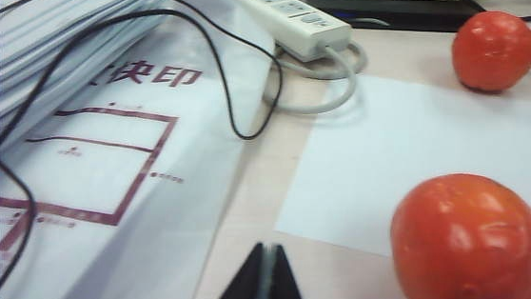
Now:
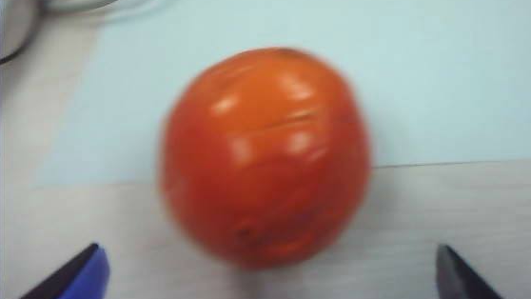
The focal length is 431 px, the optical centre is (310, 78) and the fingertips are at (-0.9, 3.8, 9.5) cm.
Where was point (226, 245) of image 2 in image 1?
out of view
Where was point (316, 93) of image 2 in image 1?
[517, 213]
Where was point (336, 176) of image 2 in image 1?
[530, 274]
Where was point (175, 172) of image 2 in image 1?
[414, 243]
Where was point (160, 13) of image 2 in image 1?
[353, 126]
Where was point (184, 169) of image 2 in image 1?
[420, 243]
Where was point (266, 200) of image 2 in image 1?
[484, 276]
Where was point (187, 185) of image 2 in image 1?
[424, 253]
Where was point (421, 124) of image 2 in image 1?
out of view
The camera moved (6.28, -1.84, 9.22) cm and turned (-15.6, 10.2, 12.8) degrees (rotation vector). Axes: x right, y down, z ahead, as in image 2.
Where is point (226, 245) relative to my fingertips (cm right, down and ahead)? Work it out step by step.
Match in image 1: out of view, so can't triangulate
Estimated depth: about 12.6 cm
Right of the camera = (x - centre x) * depth / focal length = (226 - 310) * 12.6 / 431 = -2.5 cm
Down from the camera = (y - centre y) * depth / focal length = (245 - 78) * 12.6 / 431 = 4.9 cm
Offset = (right, down, depth) - fingertips = (-2.5, 4.9, 12.6) - (-0.9, 3.8, 9.5) = (-1.6, 1.1, 3.1) cm
Would closing now pinch that exact spot? no
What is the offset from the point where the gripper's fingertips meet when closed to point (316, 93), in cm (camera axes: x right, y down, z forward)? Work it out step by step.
Match in image 1: (517, 213)
Lens distortion: small
Without the rotation = (517, 213) rotated by (15.6, -10.2, -12.8) degrees = (434, 52)
Parallax in x = 434 - 316 = 118 px
Pixels from centre = 434 - 310 = 124 px
Depth = (focal length * move right - pixels from centre * move ahead) / parallax = (431 * 6.28 - 124 * 9.22) / 118 = (2706.68 - 1143.28) / 118 = 1563.4 / 118 = 13.2 cm
Right of the camera = (x - centre x) * depth / focal length = (316 - 310) * 13.2 / 431 = 0.2 cm
Down from the camera = (y - centre y) * depth / focal length = (93 - 78) * 13.2 / 431 = 0.5 cm
Offset = (right, down, depth) - fingertips = (0.2, 0.5, 13.2) - (-0.9, 3.8, 9.5) = (1.1, -3.3, 3.7) cm
Would closing now pinch that exact spot? no
